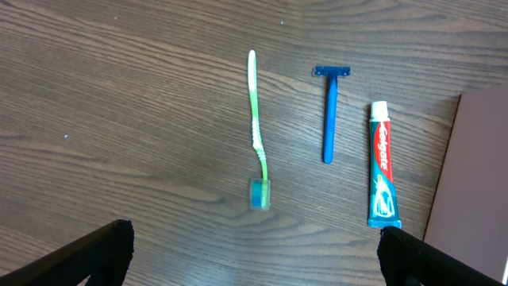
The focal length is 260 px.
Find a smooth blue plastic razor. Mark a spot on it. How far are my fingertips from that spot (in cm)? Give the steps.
Where the fingertips would meet: pixel (252, 234), depth ≈ 9.5 cm
Smooth blue plastic razor: pixel (332, 71), depth ≈ 29.8 cm
Forward = object depth − fingertip depth = 29.8 − 9.5 = 20.3 cm
Right of the fingertips ≈ 9.1 cm
Down from the fingertips ≈ -11.7 cm
Total distance = √(forward² + right² + down²) = √(20.3² + 9.1² + (-11.7)²) = 25.1 cm
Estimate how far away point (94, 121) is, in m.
0.324
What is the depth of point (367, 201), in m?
0.307
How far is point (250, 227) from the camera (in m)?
0.314
